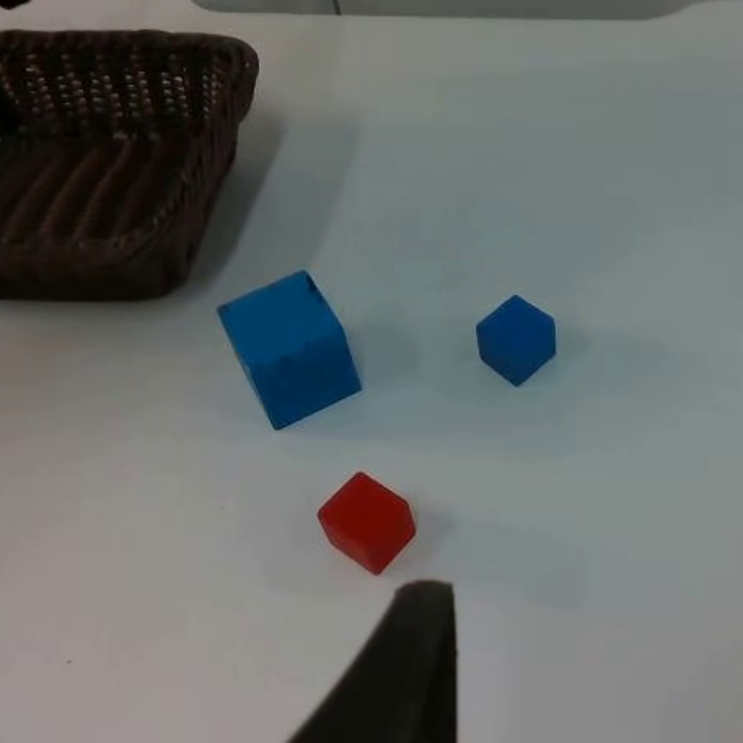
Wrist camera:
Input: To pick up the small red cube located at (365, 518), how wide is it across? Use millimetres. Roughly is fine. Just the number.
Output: 39
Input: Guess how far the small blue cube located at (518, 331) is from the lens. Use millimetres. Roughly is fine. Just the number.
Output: 495
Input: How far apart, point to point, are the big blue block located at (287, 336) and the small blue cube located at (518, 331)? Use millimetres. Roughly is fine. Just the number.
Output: 113
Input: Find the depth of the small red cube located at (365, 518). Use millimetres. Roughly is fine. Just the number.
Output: 433
